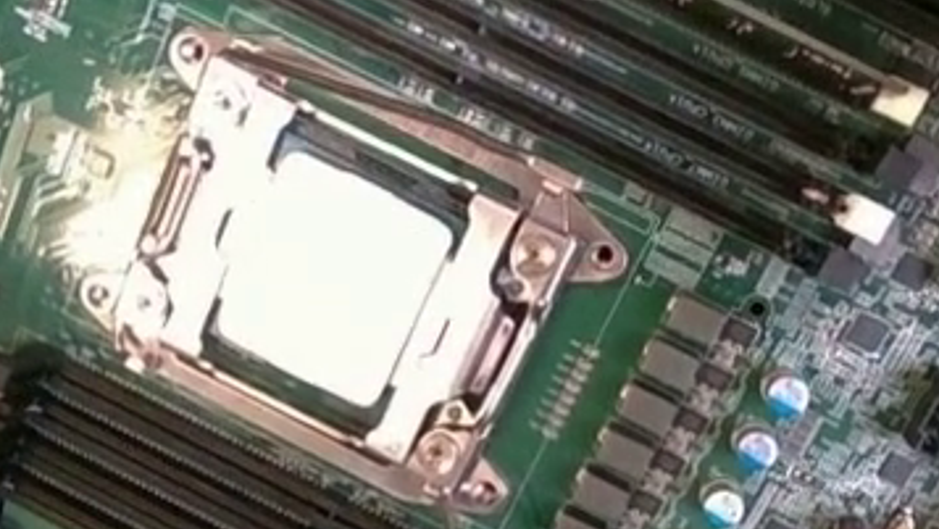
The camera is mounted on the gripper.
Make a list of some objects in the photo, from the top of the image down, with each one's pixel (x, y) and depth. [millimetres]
cylindrical capacitor: [785, 396]; 205 mm
cylindrical capacitor: [758, 451]; 210 mm

